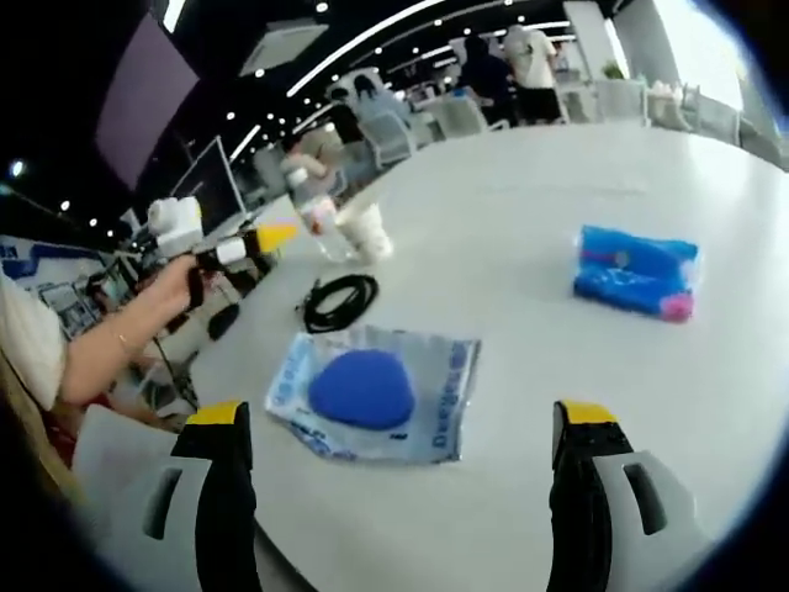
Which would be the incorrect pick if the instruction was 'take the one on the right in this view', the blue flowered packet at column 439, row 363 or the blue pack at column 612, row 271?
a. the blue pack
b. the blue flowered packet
b. the blue flowered packet
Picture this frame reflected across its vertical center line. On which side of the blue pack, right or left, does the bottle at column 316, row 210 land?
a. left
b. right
b. right
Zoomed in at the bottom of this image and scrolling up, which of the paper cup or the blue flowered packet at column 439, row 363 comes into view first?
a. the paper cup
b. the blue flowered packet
b. the blue flowered packet
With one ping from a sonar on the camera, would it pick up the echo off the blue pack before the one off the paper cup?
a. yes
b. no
a. yes
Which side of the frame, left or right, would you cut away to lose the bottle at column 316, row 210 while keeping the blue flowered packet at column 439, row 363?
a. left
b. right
a. left
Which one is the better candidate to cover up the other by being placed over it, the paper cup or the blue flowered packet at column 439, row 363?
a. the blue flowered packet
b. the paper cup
a. the blue flowered packet
